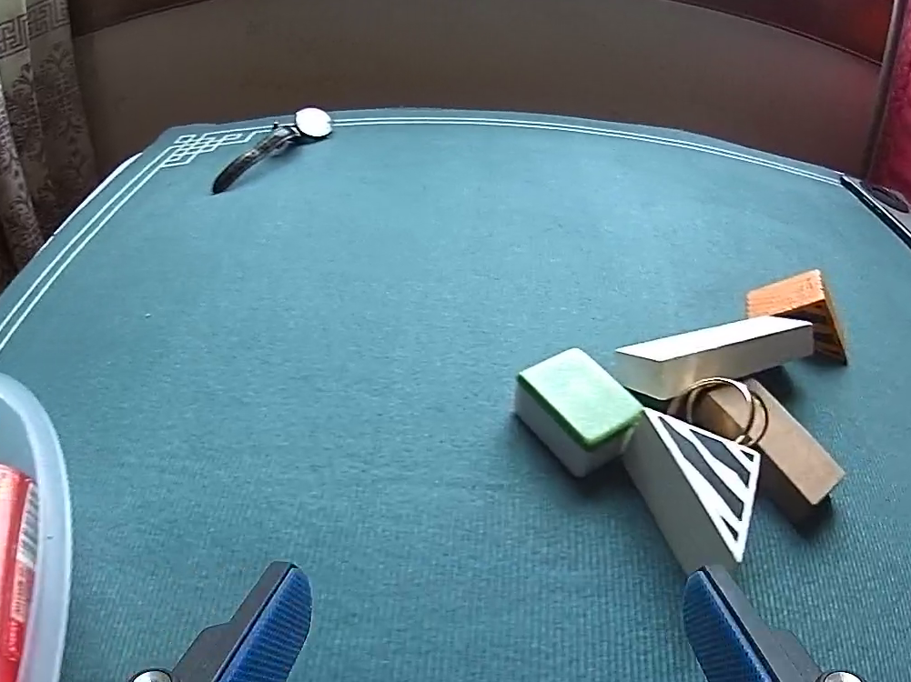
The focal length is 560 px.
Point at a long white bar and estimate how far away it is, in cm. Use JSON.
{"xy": [712, 353], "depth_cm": 19.7}
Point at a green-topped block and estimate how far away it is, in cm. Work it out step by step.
Location: (577, 412)
Edges: (531, 365), (621, 455)
Size in pixels = √((621 - 531)² + (455 - 365)²) = 127 px
Actual size ≈ 4.4 cm
Distance from the camera = focal length × actual size / size in pixels = 560 × 4.4 / 127 = 19.4 cm
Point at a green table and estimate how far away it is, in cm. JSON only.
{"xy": [357, 392], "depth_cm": 21.0}
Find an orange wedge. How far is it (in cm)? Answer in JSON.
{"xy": [803, 312], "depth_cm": 23.7}
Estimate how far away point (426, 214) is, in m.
0.30
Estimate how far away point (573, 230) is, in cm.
30.0
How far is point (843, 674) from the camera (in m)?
0.07
